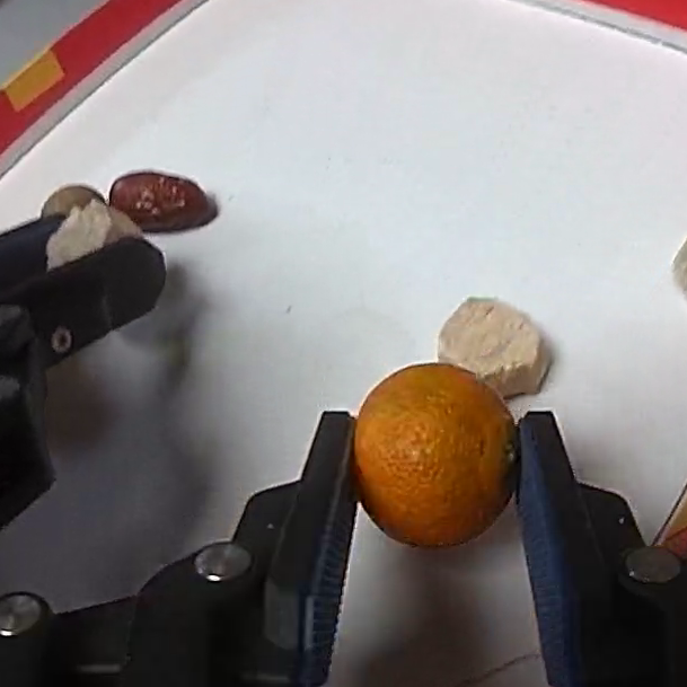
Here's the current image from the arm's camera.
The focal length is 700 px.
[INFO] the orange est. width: 1.0 inches
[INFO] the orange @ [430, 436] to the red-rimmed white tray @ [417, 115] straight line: 4.9 inches
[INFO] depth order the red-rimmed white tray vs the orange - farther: the red-rimmed white tray
